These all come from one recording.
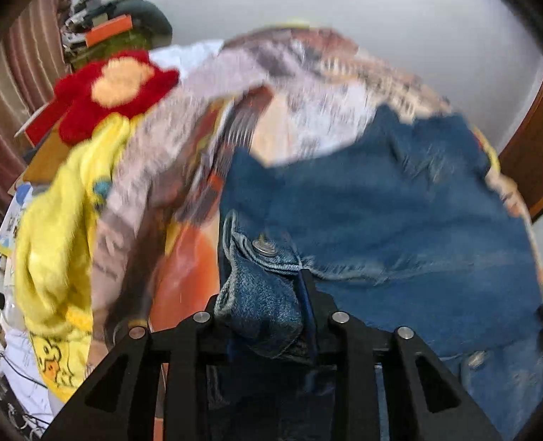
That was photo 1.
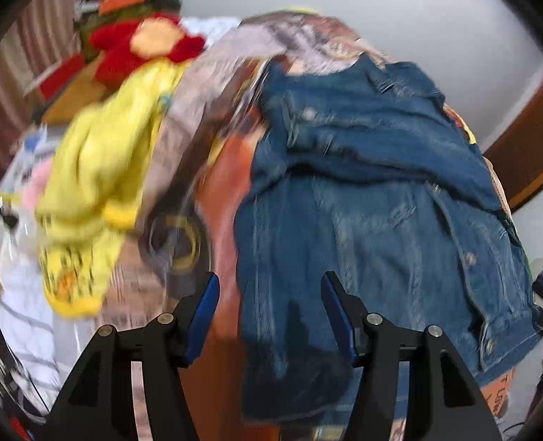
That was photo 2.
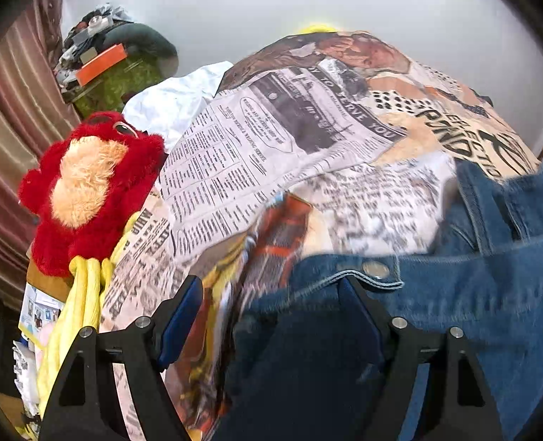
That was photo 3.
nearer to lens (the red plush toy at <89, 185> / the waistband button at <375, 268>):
The waistband button
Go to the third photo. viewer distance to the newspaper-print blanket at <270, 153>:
0.246 m
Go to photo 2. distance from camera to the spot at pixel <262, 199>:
0.212 m
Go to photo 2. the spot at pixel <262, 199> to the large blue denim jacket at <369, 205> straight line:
0.110 m
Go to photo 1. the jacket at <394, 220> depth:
0.179 m
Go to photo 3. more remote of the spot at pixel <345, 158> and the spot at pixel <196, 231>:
The spot at pixel <345, 158>
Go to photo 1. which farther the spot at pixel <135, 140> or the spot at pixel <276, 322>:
The spot at pixel <135, 140>
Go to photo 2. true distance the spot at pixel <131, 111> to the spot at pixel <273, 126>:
0.164 m
